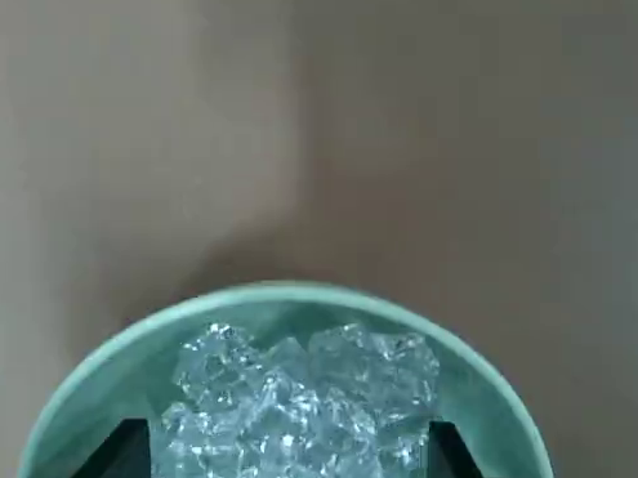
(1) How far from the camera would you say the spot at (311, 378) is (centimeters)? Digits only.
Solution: 14.4
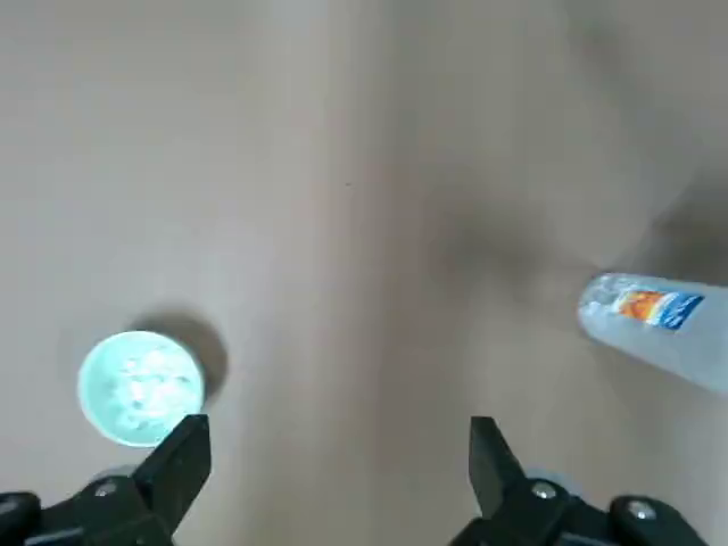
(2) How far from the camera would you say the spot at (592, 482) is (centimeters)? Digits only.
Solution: 57.5
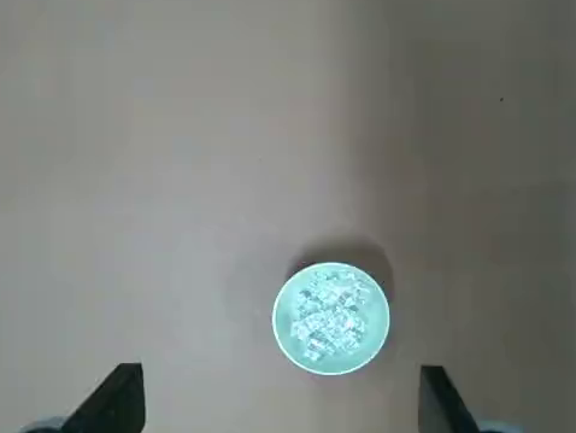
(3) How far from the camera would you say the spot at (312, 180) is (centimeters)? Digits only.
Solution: 57.2
